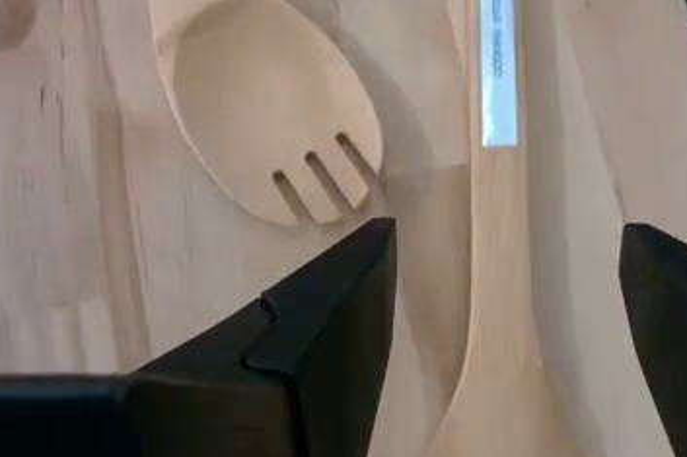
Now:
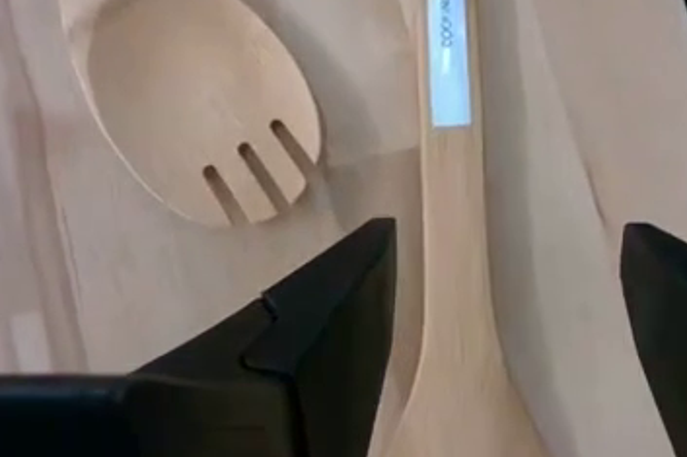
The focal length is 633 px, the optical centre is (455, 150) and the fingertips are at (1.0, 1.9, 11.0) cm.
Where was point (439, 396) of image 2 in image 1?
[483, 393]
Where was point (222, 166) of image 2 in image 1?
[290, 171]
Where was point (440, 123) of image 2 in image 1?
[489, 144]
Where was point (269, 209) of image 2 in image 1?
[334, 212]
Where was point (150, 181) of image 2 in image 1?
[226, 182]
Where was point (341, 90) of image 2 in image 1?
[400, 110]
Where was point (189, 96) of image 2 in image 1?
[264, 107]
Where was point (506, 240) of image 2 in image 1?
[546, 251]
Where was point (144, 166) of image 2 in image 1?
[220, 167]
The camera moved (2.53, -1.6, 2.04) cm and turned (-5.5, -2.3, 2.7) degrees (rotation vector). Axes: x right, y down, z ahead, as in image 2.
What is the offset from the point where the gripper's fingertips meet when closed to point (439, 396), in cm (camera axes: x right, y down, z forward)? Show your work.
Match in image 1: (483, 393)
Lens distortion: small
Without the rotation = (483, 393) rotated by (5.5, 2.3, -2.7) degrees = (517, 324)
Shift in x = 517 - 439 = 78 px
Pixels from centre = 517 - 455 = 62 px
Depth = (focal length * move right - pixels from centre * move ahead) / shift = (633 * 2.53 - 62 * 2.04) / 78 = (1601.49 - 126.48) / 78 = 1475.01 / 78 = 18.9 cm
Right of the camera = (x - centre x) * depth / focal length = (439 - 455) * 18.9 / 633 = -0.5 cm
Down from the camera = (y - centre y) * depth / focal length = (396 - 150) * 18.9 / 633 = 7.3 cm
From the fingertips = (right, down, depth) - fingertips = (-0.5, 7.3, 18.9) - (1.0, 1.9, 11.0) = (-1.5, 5.4, 7.9) cm
Is that point where the fingertips would close? no
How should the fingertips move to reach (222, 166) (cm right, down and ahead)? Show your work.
Match in image 1: (290, 171)
Lens distortion: small
Without the rotation = (290, 171) rotated by (5.5, 2.3, -2.7) degrees = (316, 117)
Shift in x = 316 - 222 = 94 px
Pixels from centre = 316 - 455 = -139 px
Depth = (focal length * move right - pixels from centre * move ahead) / shift = (633 * 2.53 - (-139) * 2.04) / 94 = (1601.49 - (-283.56)) / 94 = 1885.05 / 94 = 20.1 cm
Right of the camera = (x - centre x) * depth / focal length = (222 - 455) * 20.1 / 633 = -7.4 cm
Down from the camera = (y - centre y) * depth / focal length = (166 - 150) * 20.1 / 633 = 0.5 cm
From the fingertips = (right, down, depth) - fingertips = (-7.4, 0.5, 20.1) - (1.0, 1.9, 11.0) = (-8.4, -1.4, 9.1) cm
Is that point where the fingertips would close? no
